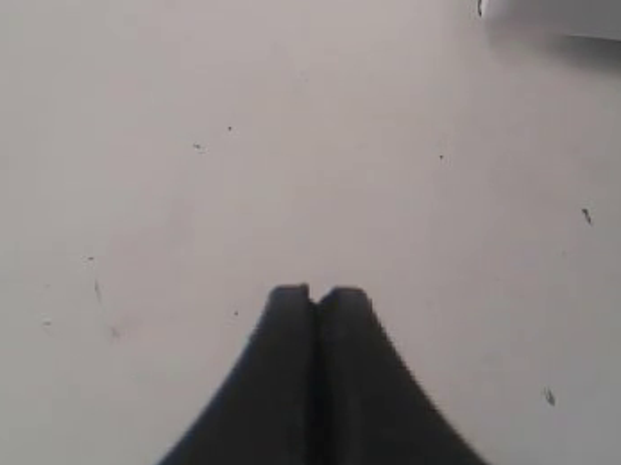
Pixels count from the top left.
Input: the depth at the spot at <0, 270>?
Options: 2745 mm | 273 mm | 589 mm | 1272 mm
Output: 273 mm
Input: Range to the spot at <8, 376>?
Options: 250 mm | 148 mm
Output: 250 mm
Input: How far would I have to move to get from the spot at <546, 197> to the spot at <190, 217> in a straight line?
Options: 127 mm | 237 mm
Output: 127 mm
Input: Looking at this photo, is the spot at <190, 217> or the spot at <126, 415> farther from where the picture was taken?
Options: the spot at <126, 415> | the spot at <190, 217>
Output: the spot at <190, 217>
Input: How far away from the viewer does the spot at <546, 197> sit?
Options: 161 mm | 317 mm | 41 mm | 81 mm
Output: 317 mm
Input: What's the distance from my viewpoint to the spot at <24, 294>?
Options: 268 mm | 526 mm
Output: 268 mm
Input: How far is the spot at <197, 97> from me, looking through this camera?
Options: 335 mm | 198 mm
Output: 335 mm
